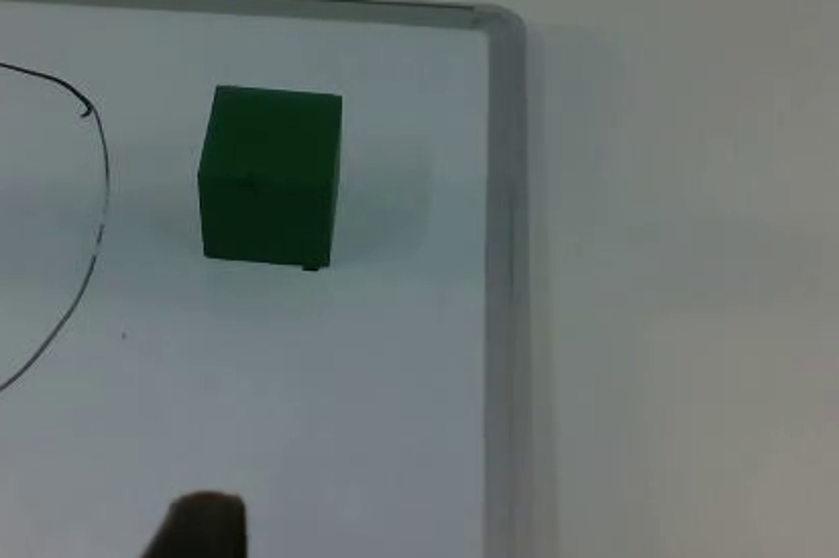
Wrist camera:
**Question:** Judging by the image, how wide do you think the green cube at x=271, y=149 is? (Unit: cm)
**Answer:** Just about 5.0 centimetres.

